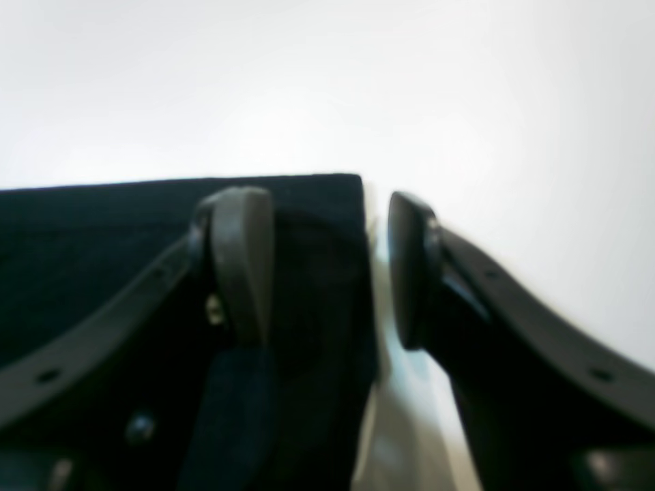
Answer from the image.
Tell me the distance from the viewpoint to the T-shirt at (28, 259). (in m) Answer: 0.119
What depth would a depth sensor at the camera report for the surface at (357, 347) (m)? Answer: 0.103
